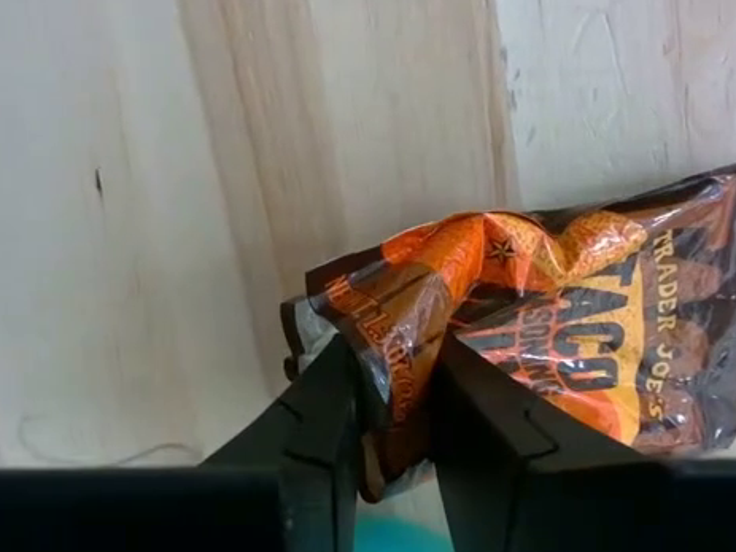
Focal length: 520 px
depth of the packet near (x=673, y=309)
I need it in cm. It's about 13.5 centimetres away.
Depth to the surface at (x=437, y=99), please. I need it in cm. Approximately 13.7 centimetres.
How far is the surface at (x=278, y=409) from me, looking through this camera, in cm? The surface at (x=278, y=409) sits about 7.3 centimetres away.
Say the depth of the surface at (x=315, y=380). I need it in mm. Roughly 83 millimetres.
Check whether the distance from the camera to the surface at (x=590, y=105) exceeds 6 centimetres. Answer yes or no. yes
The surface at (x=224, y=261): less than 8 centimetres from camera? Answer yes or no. no
